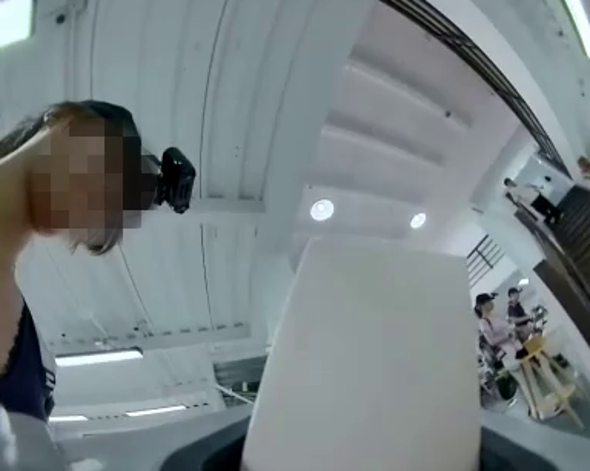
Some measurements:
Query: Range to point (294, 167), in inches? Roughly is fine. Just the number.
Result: 65
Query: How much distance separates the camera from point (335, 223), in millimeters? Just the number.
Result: 7049
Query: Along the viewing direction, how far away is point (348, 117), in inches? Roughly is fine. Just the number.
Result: 215
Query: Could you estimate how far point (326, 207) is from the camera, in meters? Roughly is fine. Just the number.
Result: 5.29
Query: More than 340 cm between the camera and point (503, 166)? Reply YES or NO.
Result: YES.
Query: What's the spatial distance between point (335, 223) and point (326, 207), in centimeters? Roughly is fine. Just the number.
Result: 185
